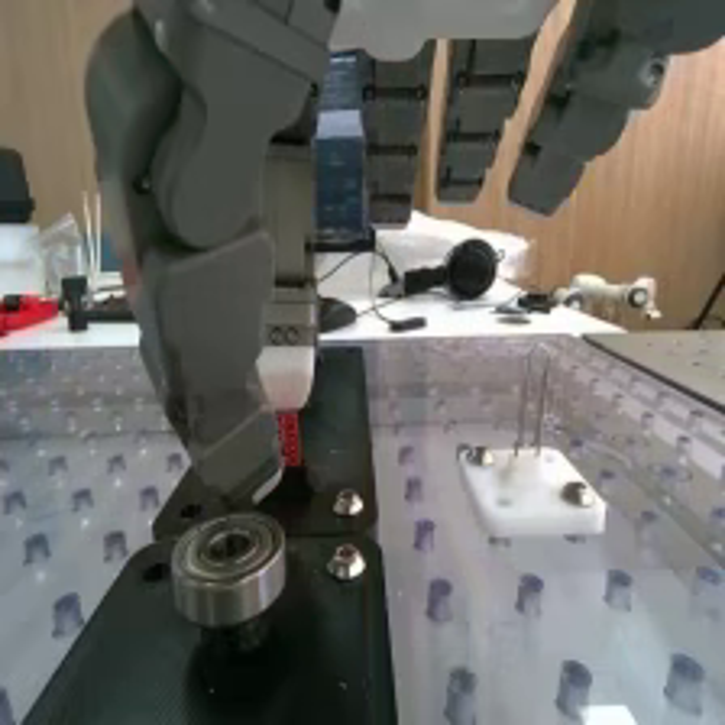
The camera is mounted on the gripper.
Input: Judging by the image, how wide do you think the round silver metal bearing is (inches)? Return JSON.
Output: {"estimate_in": 0.9}
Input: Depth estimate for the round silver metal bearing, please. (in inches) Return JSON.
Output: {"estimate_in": 3.5}
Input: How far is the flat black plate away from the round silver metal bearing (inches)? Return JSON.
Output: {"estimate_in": 0.9}
